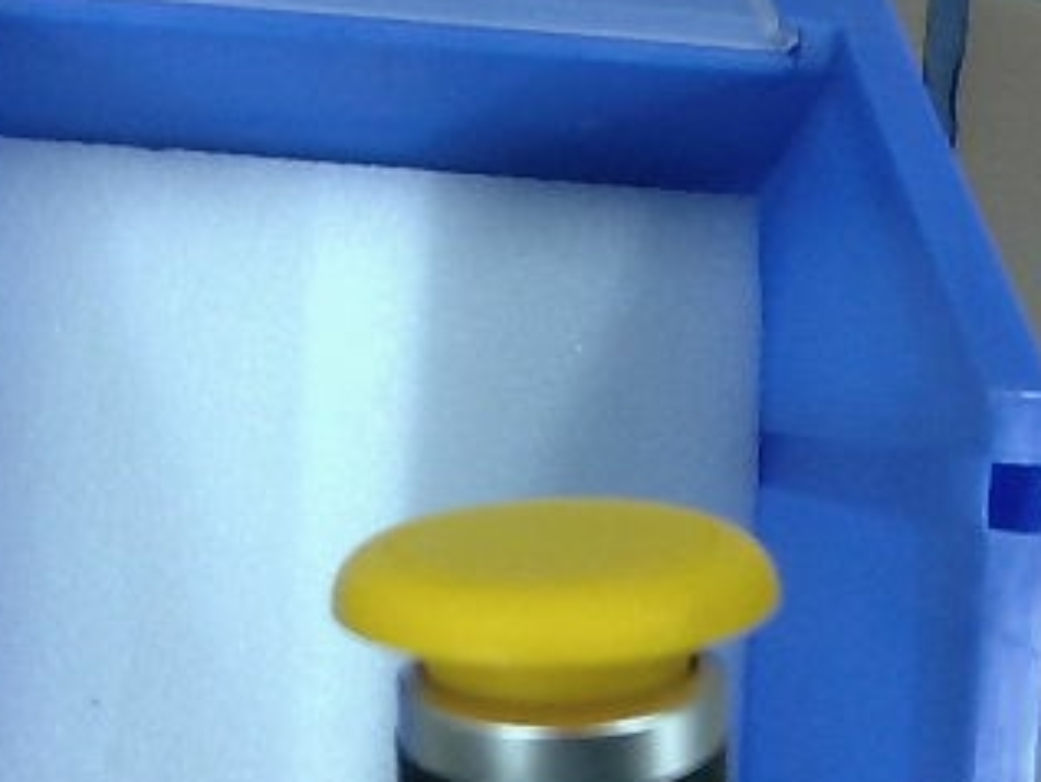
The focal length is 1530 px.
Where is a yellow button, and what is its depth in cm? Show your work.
Pixel: (550, 606)
Opposite edges: (336, 607), (773, 607)
Apparent span = 773 - 336 = 437 px
True span ≈ 4.3 cm
Distance = focal length · true span / apparent span = 1530 · 4.3 / 437 = 15.1 cm
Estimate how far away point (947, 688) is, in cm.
23.6
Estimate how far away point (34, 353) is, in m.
0.323
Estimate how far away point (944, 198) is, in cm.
26.1
